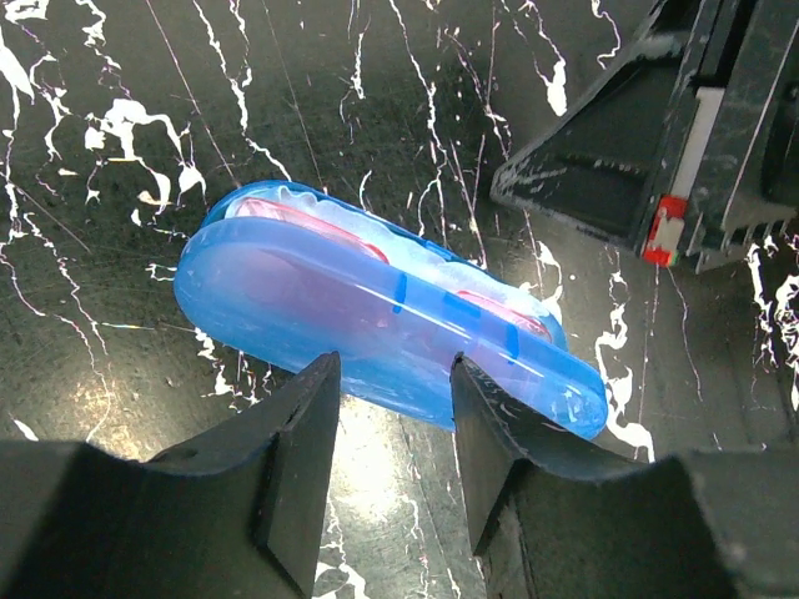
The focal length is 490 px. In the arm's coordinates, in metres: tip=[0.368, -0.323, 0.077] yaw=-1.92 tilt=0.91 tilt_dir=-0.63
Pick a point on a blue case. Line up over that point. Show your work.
Blue case: pixel (284, 293)
Spot straight below the gripper: (392, 366)
Error right in the picture ~ -0.033 m
Error up in the picture ~ 0.022 m
Picture right, in the arm's axes = (cos(yaw), sin(yaw)) = (cos(-1.92), sin(-1.92)) = (-0.342, -0.940)
Picture up, in the arm's axes = (-sin(yaw), cos(yaw)) = (0.940, -0.342)
Move = error right * picture right + error up * picture up = -0.033 * (-0.342, -0.940) + 0.022 * (0.940, -0.342) = (0.032, 0.023) m
New position = tip + move = (0.368, -0.323) + (0.032, 0.023) = (0.400, -0.300) m
Distance to move = sqrt(0.032**2 + 0.023**2) = 0.039 m
Already lined up (within 0.02 m)? 0.039 >= 0.02, so no
